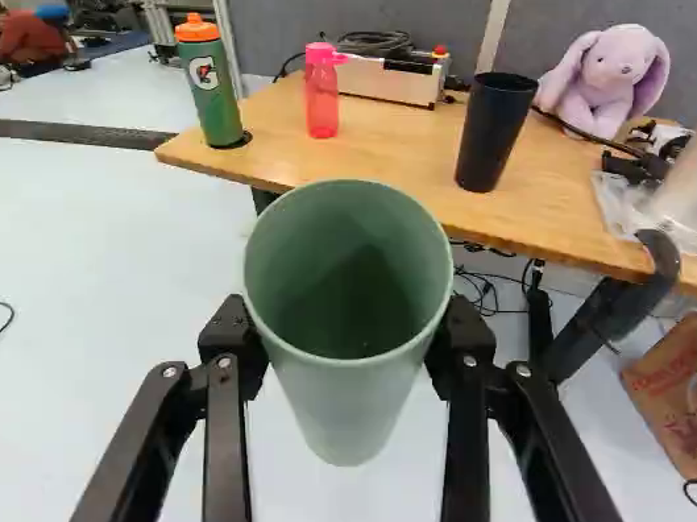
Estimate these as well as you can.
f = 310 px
The black cup at [502, 95] length? Answer in a sentence.
At its longest, the black cup at [502, 95] measures roughly 6.8 inches.

To pick up the black cup at [502, 95], how wide is it across? Answer in a sentence.
To fit around the black cup at [502, 95], the fingers should spread 2.8 inches.

Hey, which is nearer the camera, the green cup at [347, 260] or the black cup at [502, 95]? Answer in a sentence.
The nearer to the camera, of the green cup at [347, 260] and the black cup at [502, 95], is the green cup.

Distance from the green cup at [347, 260] to the pink bottle at [320, 56]? Answer in a sentence.
The green cup at [347, 260] lies at a distance from the pink bottle at [320, 56] of about 18.9 inches.

